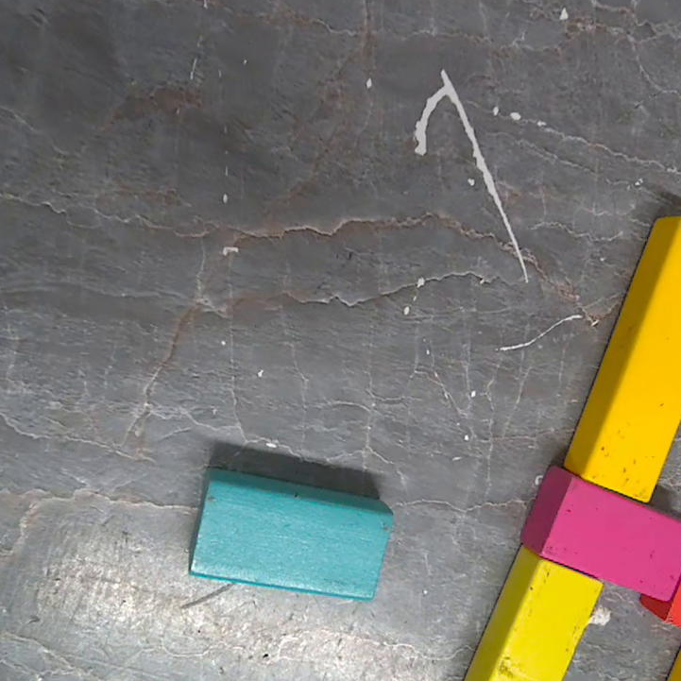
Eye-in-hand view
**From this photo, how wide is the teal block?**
Roughly 0.031 meters.

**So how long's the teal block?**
Roughly 0.060 meters.

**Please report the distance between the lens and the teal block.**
Roughly 0.196 meters.

